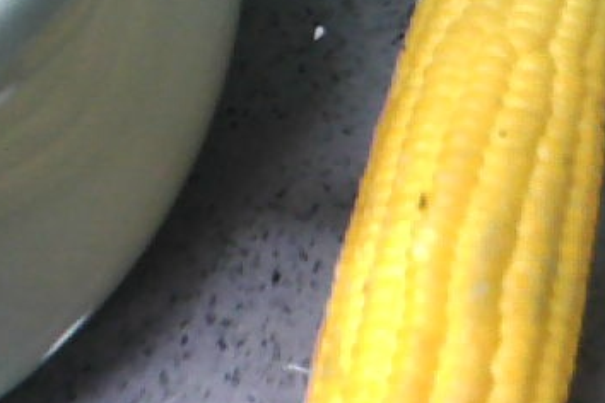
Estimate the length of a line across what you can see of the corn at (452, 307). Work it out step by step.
Real size ≈ 4.7 cm
Opposite edges: (335, 280), (580, 337)
Size in the image = sqrt((580 - 335)^2 + (337 - 280)^2) = 252 px
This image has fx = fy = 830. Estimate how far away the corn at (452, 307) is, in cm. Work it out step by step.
Depth = focal length * real size / size in the image = 830 * 4.7 / 252 = 15.5 cm
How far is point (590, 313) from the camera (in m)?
0.19
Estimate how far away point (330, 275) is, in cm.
20.2
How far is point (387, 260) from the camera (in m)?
0.15
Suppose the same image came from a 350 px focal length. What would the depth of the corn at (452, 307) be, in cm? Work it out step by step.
Depth = focal length * real size / size in the image = 350 * 4.7 / 252 = 6.5 cm
